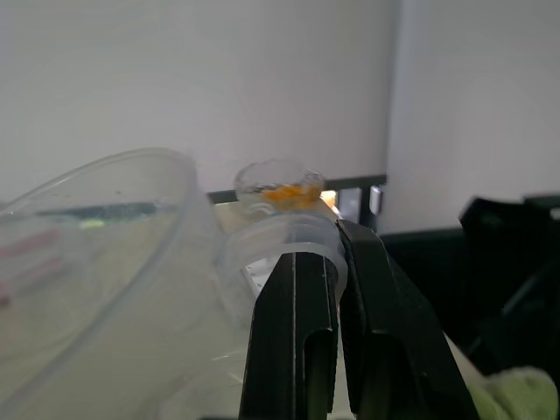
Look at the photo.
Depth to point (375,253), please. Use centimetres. About 7.5 centimetres
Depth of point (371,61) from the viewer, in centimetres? About 80.9 centimetres
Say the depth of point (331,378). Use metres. About 0.065 metres
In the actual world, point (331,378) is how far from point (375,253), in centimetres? About 2.7 centimetres
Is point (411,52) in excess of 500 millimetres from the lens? Yes
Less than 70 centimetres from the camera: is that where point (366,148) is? No
